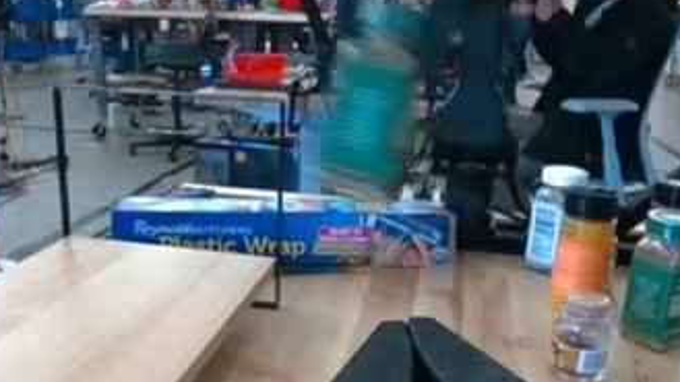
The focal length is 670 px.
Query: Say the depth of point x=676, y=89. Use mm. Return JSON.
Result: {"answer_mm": 4087}
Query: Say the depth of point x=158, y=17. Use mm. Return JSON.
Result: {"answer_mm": 3841}
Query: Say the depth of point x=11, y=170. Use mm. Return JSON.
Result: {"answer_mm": 3608}
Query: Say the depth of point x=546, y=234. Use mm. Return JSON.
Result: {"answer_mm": 681}
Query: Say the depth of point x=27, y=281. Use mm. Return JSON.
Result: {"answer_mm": 496}
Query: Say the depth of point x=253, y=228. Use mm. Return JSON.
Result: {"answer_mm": 671}
